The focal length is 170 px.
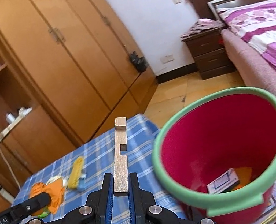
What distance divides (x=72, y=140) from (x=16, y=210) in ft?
3.246

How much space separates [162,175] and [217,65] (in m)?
1.733

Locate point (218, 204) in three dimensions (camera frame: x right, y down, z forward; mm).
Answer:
(101, 107, 162)

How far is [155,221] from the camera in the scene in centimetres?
6.5

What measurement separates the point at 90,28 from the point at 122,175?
162.1cm

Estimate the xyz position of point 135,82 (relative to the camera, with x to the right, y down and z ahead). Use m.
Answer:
(-0.026, -0.329, 1.807)

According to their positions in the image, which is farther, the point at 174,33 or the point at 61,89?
the point at 174,33

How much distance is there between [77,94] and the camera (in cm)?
111.0

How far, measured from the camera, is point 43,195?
16.5cm

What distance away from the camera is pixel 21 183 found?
82.4 cm

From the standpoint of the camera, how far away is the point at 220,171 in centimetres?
39.9

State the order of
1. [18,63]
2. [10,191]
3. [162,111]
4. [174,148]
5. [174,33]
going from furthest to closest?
1. [174,33]
2. [162,111]
3. [10,191]
4. [18,63]
5. [174,148]

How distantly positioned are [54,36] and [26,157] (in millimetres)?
880

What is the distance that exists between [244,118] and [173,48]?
1.934 m

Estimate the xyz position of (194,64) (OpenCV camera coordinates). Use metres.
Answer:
(0.747, -0.637, 2.032)

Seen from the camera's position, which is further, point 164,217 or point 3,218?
point 3,218

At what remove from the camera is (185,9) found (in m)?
1.680

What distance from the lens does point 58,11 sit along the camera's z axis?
1117 mm

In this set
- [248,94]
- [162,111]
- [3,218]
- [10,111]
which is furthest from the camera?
[162,111]

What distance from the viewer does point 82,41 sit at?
1285 mm

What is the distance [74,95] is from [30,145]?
17.82 inches

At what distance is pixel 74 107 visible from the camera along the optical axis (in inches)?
41.78

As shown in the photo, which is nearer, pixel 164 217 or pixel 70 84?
pixel 164 217
